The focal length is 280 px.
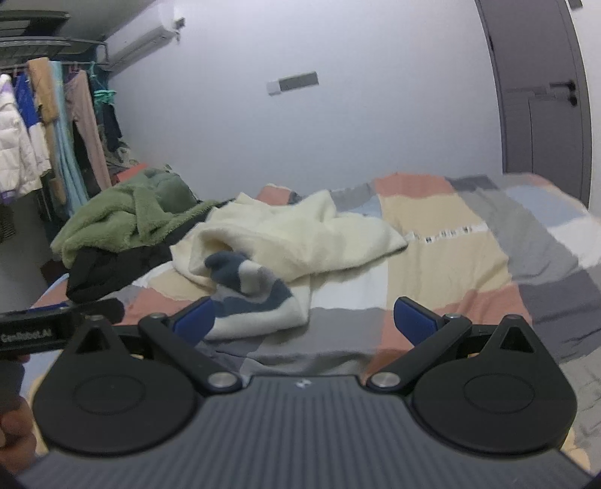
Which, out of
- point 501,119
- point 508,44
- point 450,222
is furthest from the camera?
point 501,119

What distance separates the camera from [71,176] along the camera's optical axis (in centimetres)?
130.1

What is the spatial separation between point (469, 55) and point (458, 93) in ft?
1.012

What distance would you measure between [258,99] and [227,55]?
0.450 m

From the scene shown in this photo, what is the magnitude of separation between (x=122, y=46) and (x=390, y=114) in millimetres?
2299

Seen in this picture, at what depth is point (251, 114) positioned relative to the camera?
187.5cm

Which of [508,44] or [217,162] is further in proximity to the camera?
[217,162]

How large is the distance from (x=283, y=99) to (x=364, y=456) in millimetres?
2012

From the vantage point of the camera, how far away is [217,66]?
69.70 inches

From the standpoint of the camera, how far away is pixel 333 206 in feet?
2.103

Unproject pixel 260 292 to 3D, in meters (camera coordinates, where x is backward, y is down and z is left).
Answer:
(-0.420, 0.088, 0.071)

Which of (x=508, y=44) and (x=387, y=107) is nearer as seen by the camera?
(x=508, y=44)

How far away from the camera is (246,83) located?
1.788 metres

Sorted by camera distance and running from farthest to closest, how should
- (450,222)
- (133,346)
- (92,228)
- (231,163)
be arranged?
(231,163) → (92,228) → (450,222) → (133,346)

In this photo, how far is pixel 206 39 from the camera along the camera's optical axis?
168.9 cm

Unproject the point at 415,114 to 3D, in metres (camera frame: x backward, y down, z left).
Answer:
(-1.629, -0.786, -0.713)

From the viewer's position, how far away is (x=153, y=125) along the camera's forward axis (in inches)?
80.64

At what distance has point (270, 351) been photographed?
0.367m

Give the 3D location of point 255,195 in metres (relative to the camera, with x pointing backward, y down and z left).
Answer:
(-2.101, -0.297, 0.388)

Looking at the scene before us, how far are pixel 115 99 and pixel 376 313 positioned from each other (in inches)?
114.68

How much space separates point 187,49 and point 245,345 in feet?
7.504

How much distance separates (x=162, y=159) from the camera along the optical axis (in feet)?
7.075

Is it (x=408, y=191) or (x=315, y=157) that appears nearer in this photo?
(x=408, y=191)
